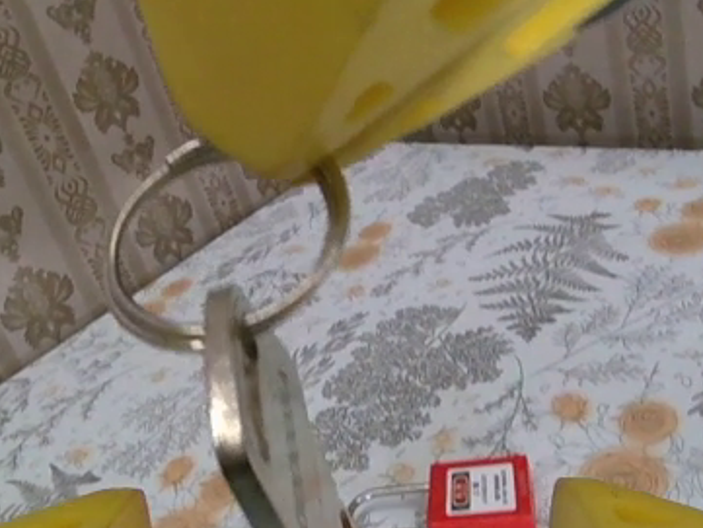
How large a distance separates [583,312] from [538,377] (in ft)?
0.212

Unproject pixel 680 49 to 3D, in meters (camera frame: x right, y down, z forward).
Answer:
(0.273, -0.178, 0.630)

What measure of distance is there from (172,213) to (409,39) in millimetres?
702

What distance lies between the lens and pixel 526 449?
381mm

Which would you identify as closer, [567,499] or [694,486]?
[567,499]

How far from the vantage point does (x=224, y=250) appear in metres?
0.690

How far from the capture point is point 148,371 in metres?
0.541

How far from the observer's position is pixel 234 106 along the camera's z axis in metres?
0.062

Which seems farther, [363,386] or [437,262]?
[437,262]

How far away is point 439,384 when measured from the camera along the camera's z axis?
1.448 ft

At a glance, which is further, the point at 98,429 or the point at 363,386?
the point at 98,429

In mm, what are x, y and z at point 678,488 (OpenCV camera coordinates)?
(143, 97, 336)

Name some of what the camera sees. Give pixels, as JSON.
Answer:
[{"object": "key", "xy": [269, 456]}]

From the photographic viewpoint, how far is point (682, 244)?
0.501 meters

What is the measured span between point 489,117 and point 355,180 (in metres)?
0.163

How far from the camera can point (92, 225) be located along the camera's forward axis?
0.669 m

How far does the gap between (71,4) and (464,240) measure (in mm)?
383

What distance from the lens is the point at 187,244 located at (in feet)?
2.449
